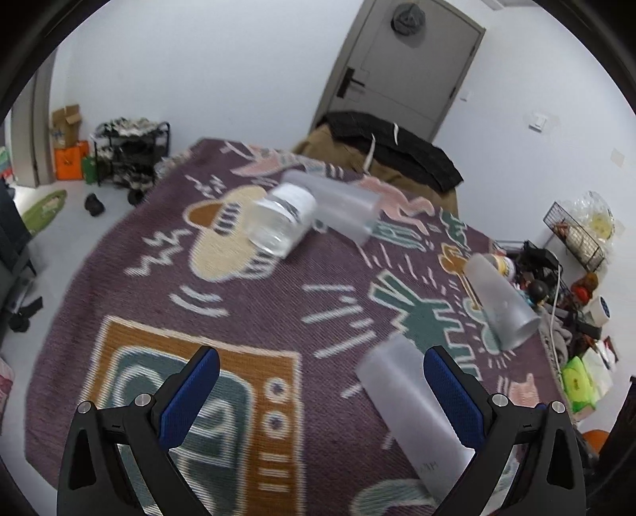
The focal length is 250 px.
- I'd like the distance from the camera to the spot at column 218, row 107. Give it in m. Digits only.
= 1.28
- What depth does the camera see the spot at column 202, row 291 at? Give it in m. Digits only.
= 0.22
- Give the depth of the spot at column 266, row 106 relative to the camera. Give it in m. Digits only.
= 1.34
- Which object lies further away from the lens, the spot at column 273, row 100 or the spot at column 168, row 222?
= spot at column 273, row 100
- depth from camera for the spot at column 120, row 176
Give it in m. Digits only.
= 1.28
